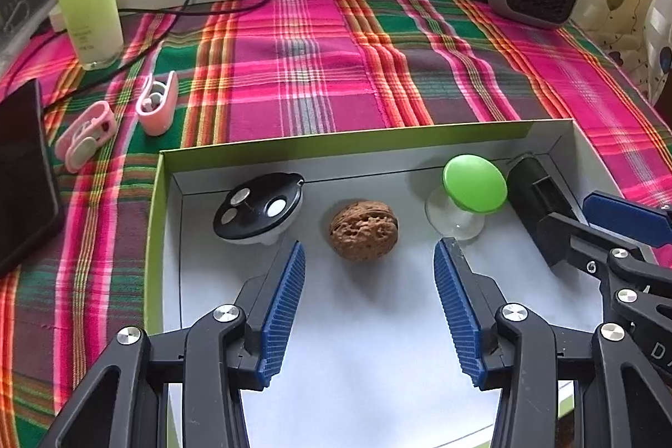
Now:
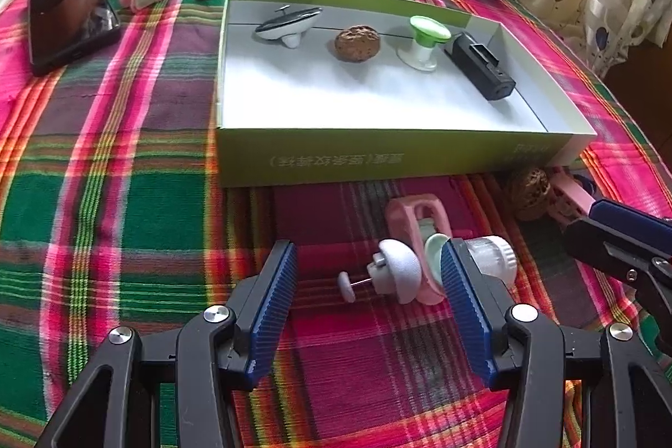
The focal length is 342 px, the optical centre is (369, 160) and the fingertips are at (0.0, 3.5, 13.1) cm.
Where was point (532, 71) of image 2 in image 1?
[605, 183]
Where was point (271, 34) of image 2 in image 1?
[235, 237]
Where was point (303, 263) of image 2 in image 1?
out of view
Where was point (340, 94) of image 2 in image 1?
[339, 335]
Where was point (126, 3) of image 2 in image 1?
[63, 162]
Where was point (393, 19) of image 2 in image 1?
[419, 153]
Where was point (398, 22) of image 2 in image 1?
[427, 155]
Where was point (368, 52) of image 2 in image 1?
[378, 254]
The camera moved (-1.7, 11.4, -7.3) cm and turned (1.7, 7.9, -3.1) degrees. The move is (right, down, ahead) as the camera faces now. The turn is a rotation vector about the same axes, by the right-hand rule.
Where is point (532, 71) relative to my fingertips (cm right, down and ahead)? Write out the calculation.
Match in image 1: (605, 183)
Lens distortion: too large to triangulate
Estimated depth ~ 25.7 cm
Right of the camera ~ 13.7 cm
Down from the camera ~ -7.5 cm
From the fingertips = (right, down, depth) - fingertips = (13.7, -7.5, 25.7) - (0.0, 3.5, 13.1) = (13.7, -11.0, 12.6) cm
Between the fingers? no
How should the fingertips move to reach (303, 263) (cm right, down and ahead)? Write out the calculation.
Match in image 1: out of view, so can't triangulate
Estimated depth ~ 13.0 cm
Right of the camera ~ -2.6 cm
Down from the camera ~ 4.1 cm
From the fingertips = (right, down, depth) - fingertips = (-2.6, 4.1, 13.0) - (0.0, 3.5, 13.1) = (-2.6, 0.6, -0.1) cm
Between the fingers? maybe
